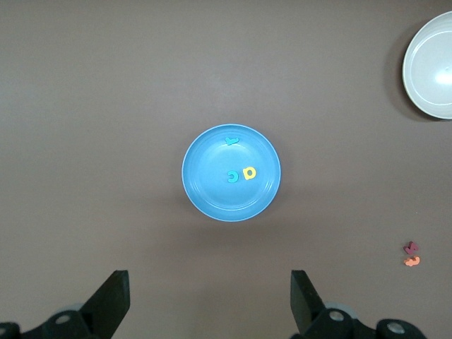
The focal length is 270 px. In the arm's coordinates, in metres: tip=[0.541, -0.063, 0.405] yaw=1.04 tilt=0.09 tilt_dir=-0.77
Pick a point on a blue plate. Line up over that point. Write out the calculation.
Blue plate: at (231, 167)
Going straight down, the gripper lands at: (227, 169)
Error right in the image ≈ 0.008 m
Error up in the image ≈ 0.002 m
Image right, in the arm's axes = (cos(yaw), sin(yaw)) = (cos(1.04), sin(1.04)) = (0.506, 0.862)
Image up, in the arm's axes = (-sin(yaw), cos(yaw)) = (-0.862, 0.506)
Move = error right × image right + error up × image up = 0.008 × (0.506, 0.862) + 0.002 × (-0.862, 0.506) = (0.002, 0.008) m
Goal = tip + move = (0.541, -0.063) + (0.002, 0.008) = (0.543, -0.055) m
Length of the move = √(0.002² + 0.008²) = 0.008 m
Lined up already (within 0.02 m)? 0.008 < 0.02, so yes
